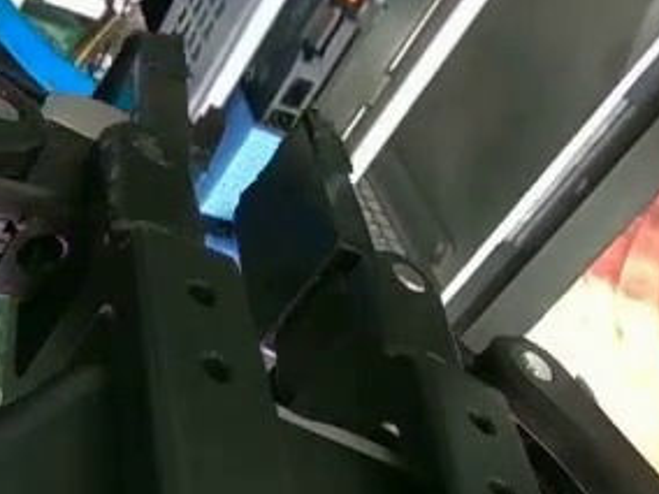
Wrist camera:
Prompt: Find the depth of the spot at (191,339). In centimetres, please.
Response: approximately 8.3 cm

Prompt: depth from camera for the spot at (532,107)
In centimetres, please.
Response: approximately 24.9 cm

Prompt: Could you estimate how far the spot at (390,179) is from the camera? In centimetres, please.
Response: approximately 30.6 cm

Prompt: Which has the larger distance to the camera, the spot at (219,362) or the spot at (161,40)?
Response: the spot at (161,40)

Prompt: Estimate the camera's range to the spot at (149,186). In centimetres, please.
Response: approximately 11.2 cm

